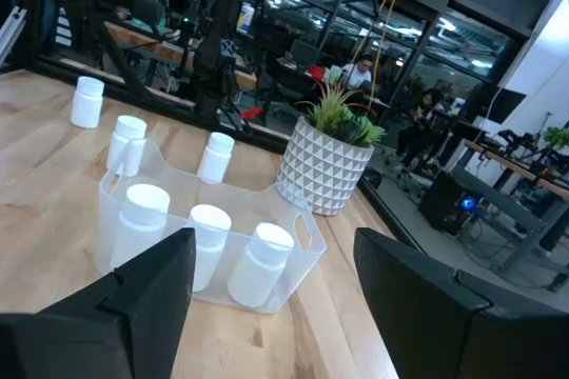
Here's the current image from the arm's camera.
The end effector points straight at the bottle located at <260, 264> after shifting 0 in left and 4 in down.
